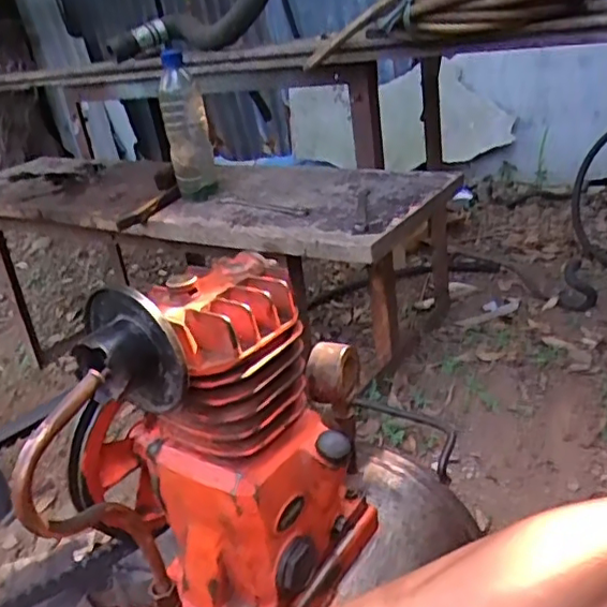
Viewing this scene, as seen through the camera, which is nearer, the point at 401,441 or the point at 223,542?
the point at 223,542

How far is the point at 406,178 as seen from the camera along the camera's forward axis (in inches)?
37.36

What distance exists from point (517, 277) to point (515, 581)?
133.0 cm

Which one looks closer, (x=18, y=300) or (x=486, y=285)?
(x=18, y=300)

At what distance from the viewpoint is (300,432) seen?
44.0 cm

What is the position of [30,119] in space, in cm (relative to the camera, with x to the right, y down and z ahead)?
(-104.0, -70.1, 242.7)

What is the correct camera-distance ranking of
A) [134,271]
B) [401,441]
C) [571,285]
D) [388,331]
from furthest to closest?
[134,271] > [571,285] > [388,331] > [401,441]

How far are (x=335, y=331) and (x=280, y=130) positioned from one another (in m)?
1.090

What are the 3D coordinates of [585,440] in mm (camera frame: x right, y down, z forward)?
(451, 219, 1021)

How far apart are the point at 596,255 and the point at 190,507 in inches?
57.44

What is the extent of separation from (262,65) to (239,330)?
2.424 ft

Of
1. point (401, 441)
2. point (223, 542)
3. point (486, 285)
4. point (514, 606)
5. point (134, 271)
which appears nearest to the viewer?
point (514, 606)

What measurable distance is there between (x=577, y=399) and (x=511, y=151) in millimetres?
1064

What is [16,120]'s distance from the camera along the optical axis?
2.341 meters

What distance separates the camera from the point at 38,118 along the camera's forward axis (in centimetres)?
248.5

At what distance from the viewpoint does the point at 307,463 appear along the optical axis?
0.440 m

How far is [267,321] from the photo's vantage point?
0.387 meters

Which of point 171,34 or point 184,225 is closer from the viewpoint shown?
point 184,225

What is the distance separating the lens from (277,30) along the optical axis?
1.965m

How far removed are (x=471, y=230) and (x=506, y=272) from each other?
0.272 metres

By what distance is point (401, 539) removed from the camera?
20.90 inches

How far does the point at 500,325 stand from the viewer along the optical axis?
136.9cm

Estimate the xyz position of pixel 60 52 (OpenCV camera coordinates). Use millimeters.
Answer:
(-941, -974, 2468)
